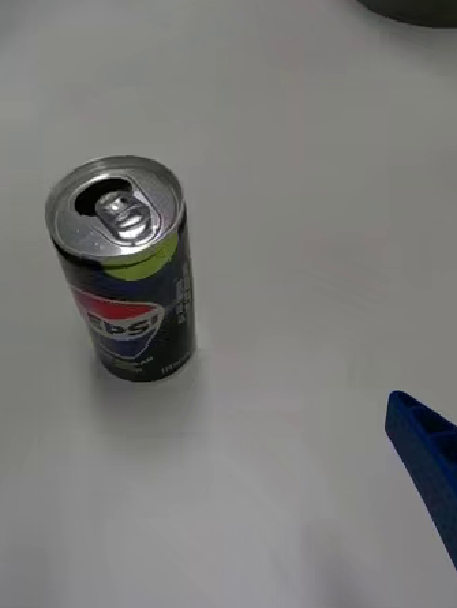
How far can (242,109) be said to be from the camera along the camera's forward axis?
383 mm

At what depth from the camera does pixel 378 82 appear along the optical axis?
40.2 centimetres

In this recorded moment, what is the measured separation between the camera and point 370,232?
12.58 inches

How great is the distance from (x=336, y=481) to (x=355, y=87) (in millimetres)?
289

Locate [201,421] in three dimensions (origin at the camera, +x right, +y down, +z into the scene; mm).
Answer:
(-13, 54, 253)

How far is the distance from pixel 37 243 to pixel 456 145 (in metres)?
0.279

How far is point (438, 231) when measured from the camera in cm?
32.1

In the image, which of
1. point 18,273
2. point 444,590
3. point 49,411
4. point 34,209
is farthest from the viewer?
point 34,209

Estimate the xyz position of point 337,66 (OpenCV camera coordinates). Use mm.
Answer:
(86, -187, 414)

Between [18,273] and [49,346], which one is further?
[18,273]

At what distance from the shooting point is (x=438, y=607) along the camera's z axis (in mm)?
217

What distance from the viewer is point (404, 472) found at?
0.244 m

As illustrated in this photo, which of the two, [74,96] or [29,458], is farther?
[74,96]

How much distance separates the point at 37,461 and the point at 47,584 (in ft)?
0.160

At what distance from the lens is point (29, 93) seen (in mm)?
389

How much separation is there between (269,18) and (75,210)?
353mm

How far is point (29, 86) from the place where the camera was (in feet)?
1.293

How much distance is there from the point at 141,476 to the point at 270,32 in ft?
1.231

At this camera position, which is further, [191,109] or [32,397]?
[191,109]

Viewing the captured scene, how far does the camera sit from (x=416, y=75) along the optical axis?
0.406m

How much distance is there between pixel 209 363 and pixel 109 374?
0.162ft

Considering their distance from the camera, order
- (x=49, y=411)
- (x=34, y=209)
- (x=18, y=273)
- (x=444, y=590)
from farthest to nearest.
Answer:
1. (x=34, y=209)
2. (x=18, y=273)
3. (x=49, y=411)
4. (x=444, y=590)

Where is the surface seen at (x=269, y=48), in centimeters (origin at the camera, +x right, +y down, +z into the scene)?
(3.4, -21.0, 42.8)
